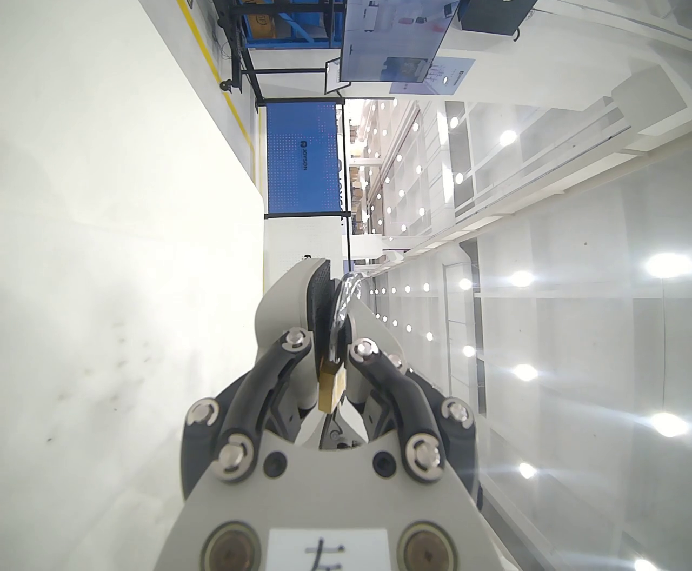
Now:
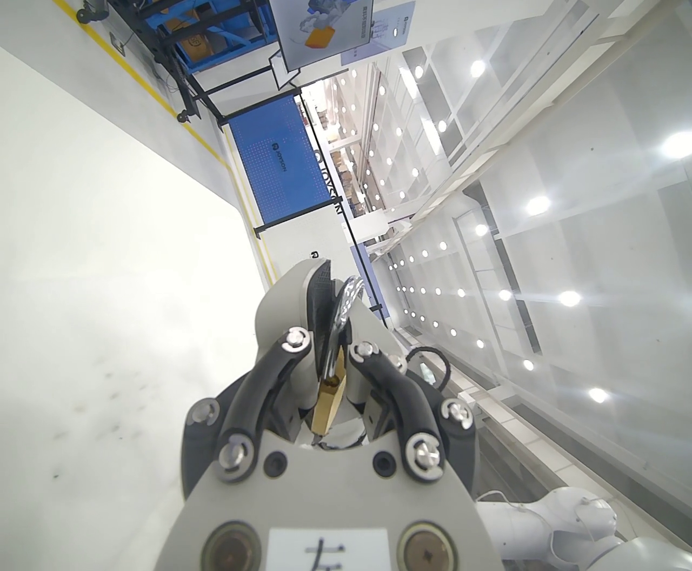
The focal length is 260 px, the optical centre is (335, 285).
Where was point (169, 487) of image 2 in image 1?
[142, 468]
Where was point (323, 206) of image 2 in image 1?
[330, 215]
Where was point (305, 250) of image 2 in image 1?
[299, 251]
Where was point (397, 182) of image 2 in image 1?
[402, 215]
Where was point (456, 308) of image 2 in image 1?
[420, 349]
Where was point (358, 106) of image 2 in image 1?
[389, 133]
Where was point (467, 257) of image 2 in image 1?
[445, 305]
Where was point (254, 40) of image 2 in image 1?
[318, 40]
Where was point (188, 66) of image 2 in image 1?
[247, 40]
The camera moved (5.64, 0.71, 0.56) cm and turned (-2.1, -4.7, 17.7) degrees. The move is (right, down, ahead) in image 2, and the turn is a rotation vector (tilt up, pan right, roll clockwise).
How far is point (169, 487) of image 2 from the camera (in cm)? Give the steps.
Same point in image 1: (142, 468)
Lens distortion: too large to triangulate
Estimated depth ≈ 22.0 cm
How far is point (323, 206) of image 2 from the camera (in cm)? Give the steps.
Same point in image 1: (330, 215)
Lens distortion: small
Corrected for the turn = (330, 215) rotated by (2.1, 4.7, -17.7) degrees = (328, 207)
Parallax in x = 328 - 323 = 5 px, too small to triangulate
Estimated depth ≈ 311.2 cm
